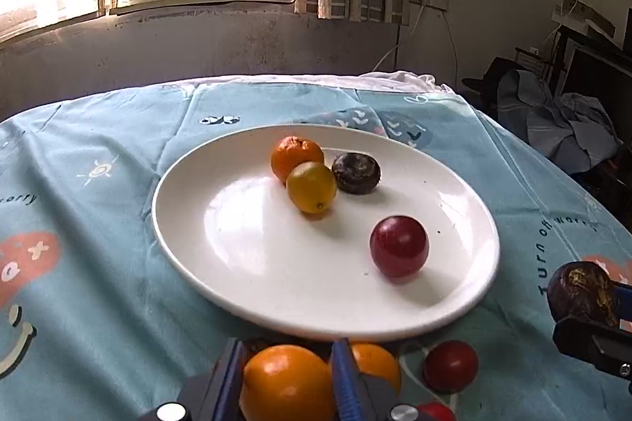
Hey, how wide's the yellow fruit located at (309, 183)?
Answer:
37 millimetres
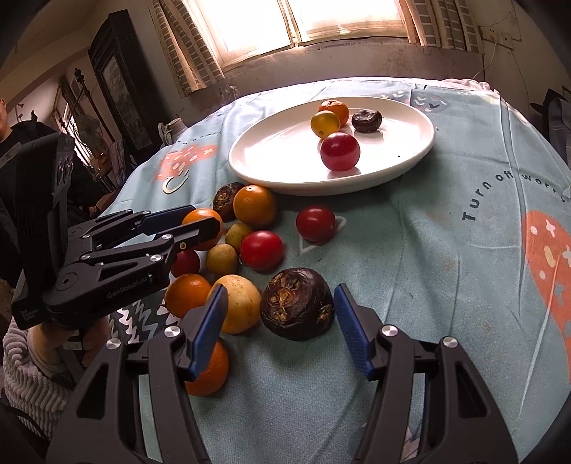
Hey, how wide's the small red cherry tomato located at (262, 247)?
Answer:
32 millimetres
